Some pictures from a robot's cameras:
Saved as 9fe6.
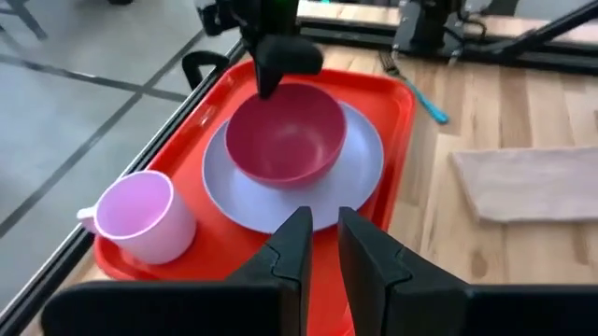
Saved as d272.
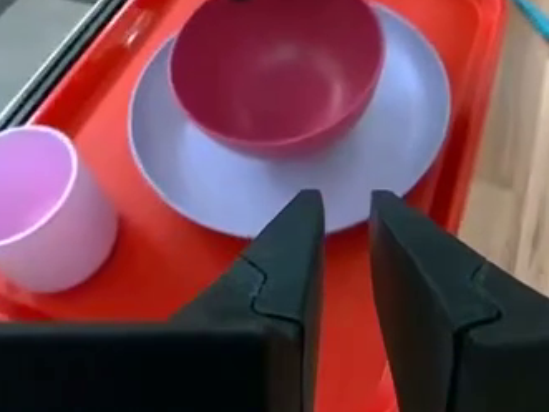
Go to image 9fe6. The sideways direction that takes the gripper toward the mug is left.
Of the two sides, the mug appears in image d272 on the left.
